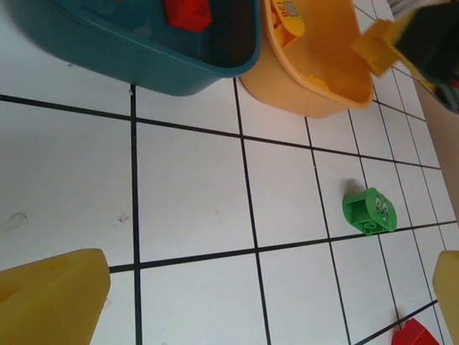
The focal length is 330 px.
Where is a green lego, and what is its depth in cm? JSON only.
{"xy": [369, 211], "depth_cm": 35.3}
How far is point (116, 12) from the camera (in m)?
0.25
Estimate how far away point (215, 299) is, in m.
0.23
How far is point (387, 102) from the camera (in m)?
0.56
